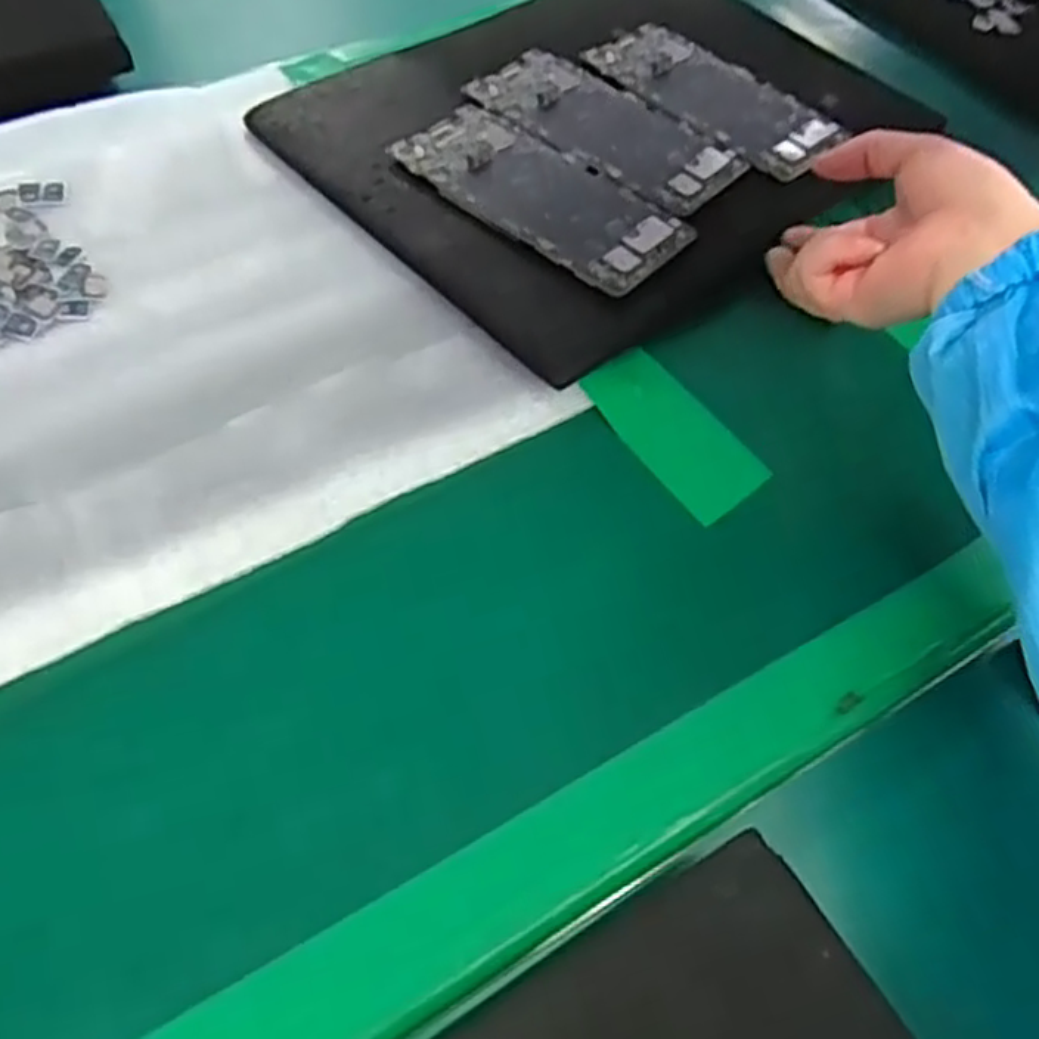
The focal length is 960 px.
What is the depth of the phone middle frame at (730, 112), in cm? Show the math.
Endpoints: (603, 44), (810, 167)
Physical size ≈ 14.4 cm
Size in pixels = √((810 − 603)² + (167 − 44)²) = 241 px
Depth = focal length × physical size ÷ size in pixels = 960 × 14.4 ÷ 241 = 57.4 cm
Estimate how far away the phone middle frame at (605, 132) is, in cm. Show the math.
Endpoints: (500, 69), (719, 192)
Physical size ≈ 14.4 cm
Size in pixels = √((719 − 500)² + (192 − 69)²) = 251 px
Depth = focal length × physical size ÷ size in pixels = 960 × 14.4 ÷ 251 = 55.1 cm
